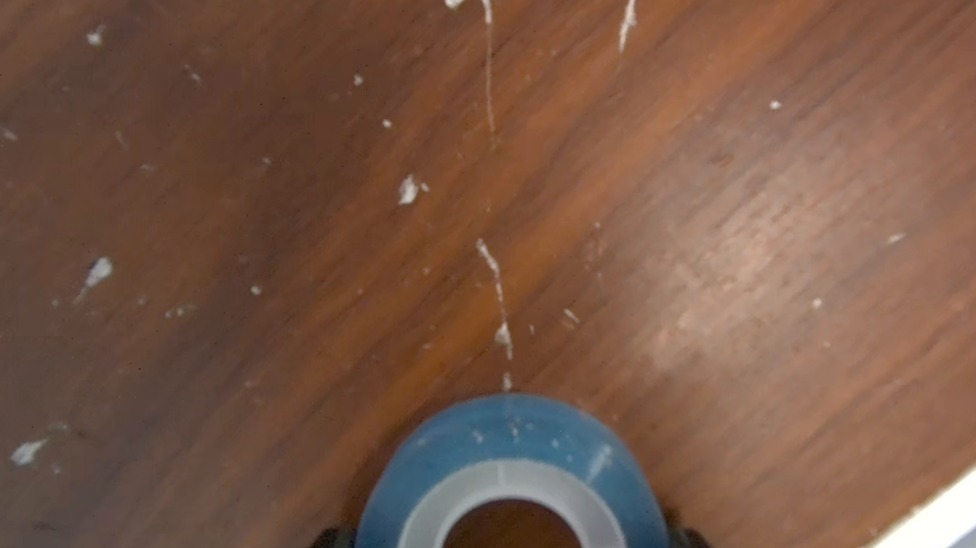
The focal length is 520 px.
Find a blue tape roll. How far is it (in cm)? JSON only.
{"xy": [516, 435], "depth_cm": 8.5}
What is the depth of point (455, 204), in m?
0.088
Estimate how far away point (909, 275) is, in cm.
9.0
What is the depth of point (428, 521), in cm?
8.5
